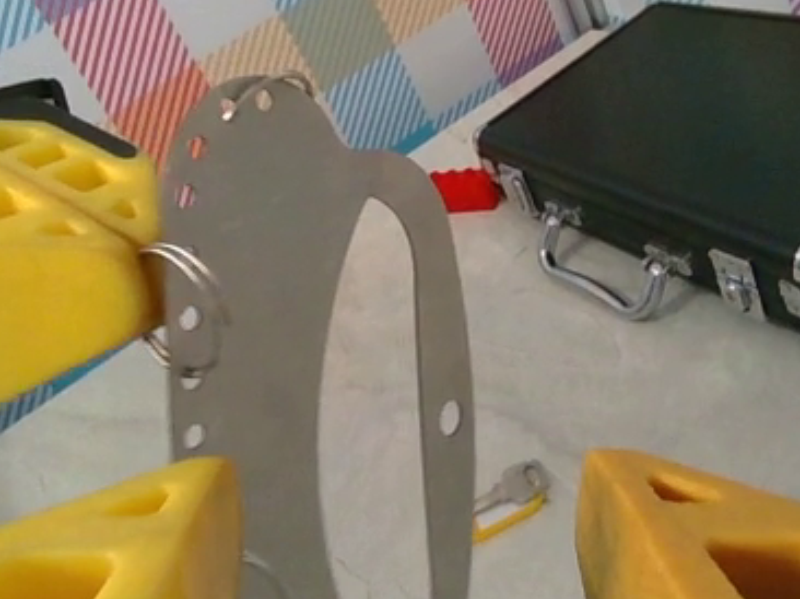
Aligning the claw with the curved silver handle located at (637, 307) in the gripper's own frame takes 13.9 cm right and 21.4 cm down.
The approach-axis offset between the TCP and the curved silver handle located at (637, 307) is 34.6 cm.
